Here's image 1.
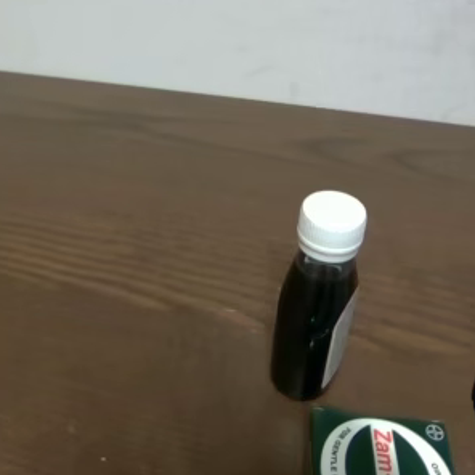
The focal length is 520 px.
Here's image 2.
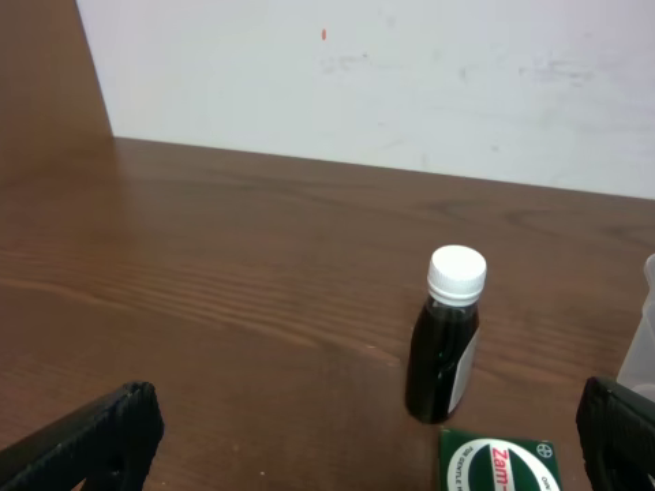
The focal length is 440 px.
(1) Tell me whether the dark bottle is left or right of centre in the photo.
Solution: right
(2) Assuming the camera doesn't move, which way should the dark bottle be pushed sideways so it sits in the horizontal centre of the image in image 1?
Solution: left
